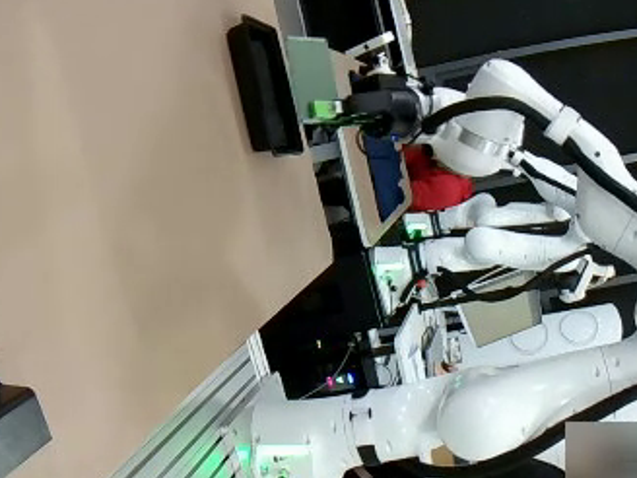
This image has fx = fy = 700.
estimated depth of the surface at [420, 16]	186.2 inches.
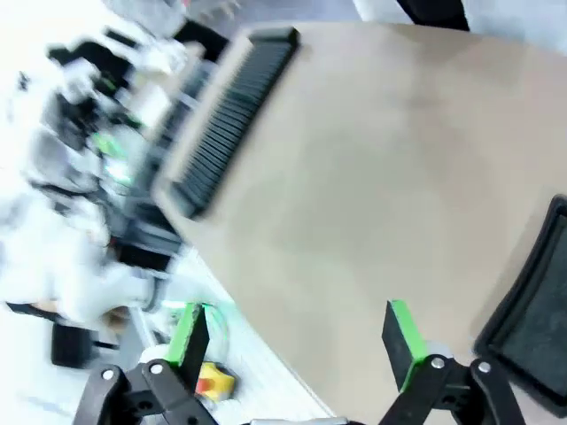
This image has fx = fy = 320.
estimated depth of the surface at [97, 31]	134.2 inches.
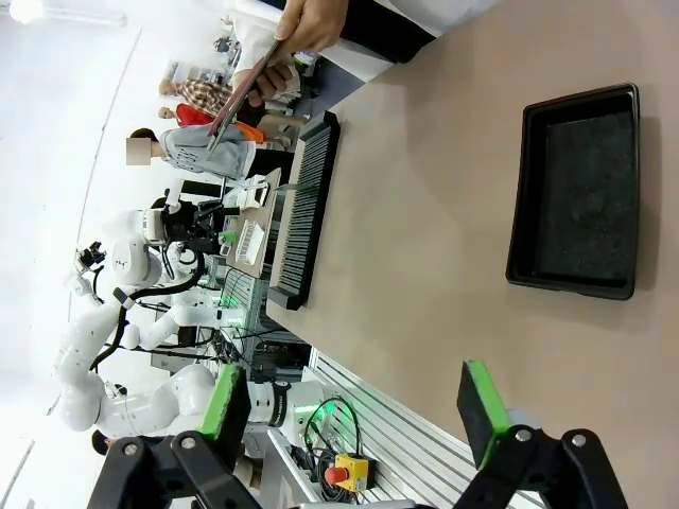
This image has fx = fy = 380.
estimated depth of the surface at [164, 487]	3.5 inches.
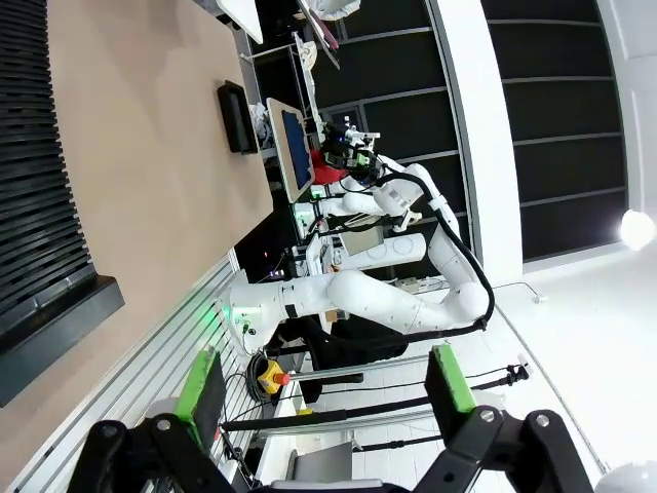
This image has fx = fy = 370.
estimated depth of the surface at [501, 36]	156.1 inches.
